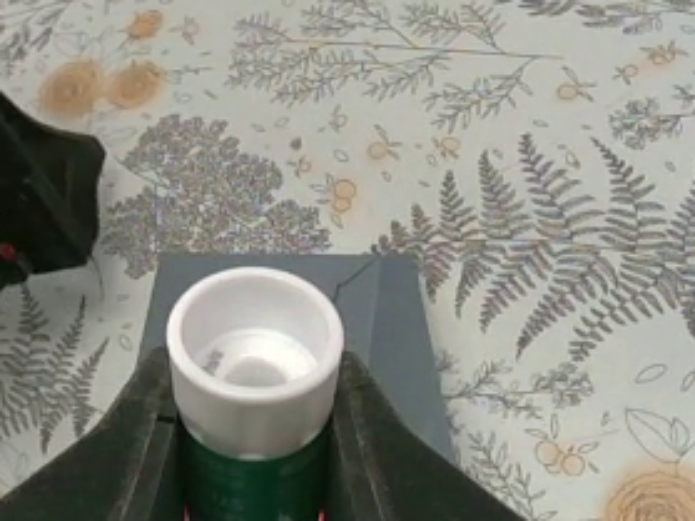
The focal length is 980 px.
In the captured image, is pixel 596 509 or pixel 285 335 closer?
pixel 285 335

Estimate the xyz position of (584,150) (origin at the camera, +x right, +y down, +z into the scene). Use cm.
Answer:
(10.1, -4.7, 42.8)

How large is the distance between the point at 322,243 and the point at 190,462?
0.33 metres

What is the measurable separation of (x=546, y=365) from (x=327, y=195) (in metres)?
0.13

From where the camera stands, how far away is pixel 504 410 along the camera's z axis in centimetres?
39.4

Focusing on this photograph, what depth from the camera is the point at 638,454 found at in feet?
1.23

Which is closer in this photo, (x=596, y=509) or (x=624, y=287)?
(x=596, y=509)

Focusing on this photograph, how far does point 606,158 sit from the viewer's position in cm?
42.4

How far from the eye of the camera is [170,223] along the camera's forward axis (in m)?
0.47

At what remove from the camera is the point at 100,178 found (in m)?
0.50

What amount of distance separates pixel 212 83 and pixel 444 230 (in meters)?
0.15

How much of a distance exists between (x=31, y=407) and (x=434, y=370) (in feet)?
0.65

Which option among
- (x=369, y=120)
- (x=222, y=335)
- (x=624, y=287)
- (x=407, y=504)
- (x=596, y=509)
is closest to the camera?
(x=407, y=504)

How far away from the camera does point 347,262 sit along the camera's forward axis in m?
0.44

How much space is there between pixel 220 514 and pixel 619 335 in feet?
0.96

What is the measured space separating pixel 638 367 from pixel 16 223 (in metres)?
0.26

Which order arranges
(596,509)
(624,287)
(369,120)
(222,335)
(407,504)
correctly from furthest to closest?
(369,120)
(624,287)
(596,509)
(222,335)
(407,504)

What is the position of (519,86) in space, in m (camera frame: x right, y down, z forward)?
(0.077, -0.079, 0.449)

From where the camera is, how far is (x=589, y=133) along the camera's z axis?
0.43 metres

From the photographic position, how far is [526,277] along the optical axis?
0.41m

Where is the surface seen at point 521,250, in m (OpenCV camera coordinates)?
(0.073, -0.004, 0.419)

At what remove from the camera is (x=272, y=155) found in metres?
0.47

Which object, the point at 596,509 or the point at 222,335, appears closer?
the point at 222,335
